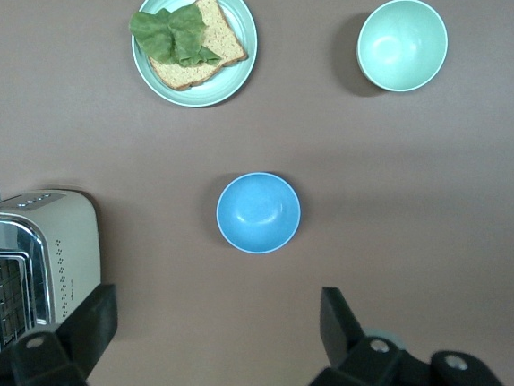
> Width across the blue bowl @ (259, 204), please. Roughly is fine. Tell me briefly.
Approximately 14 cm.
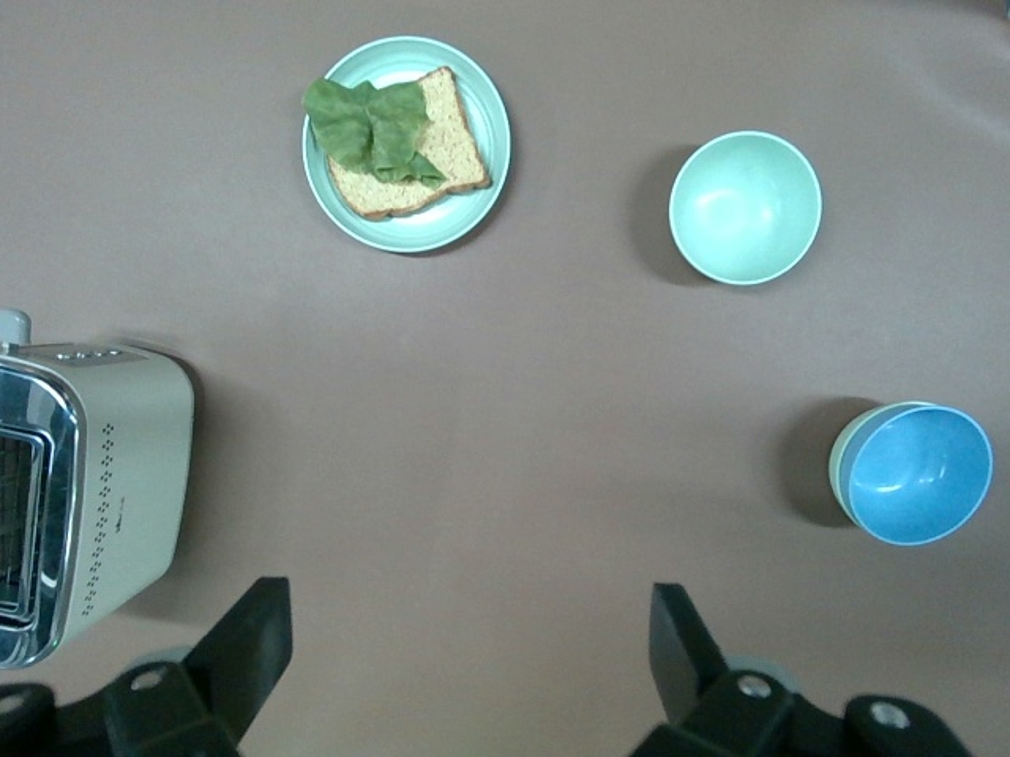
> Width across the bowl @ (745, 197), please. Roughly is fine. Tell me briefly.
Approximately 13 cm.
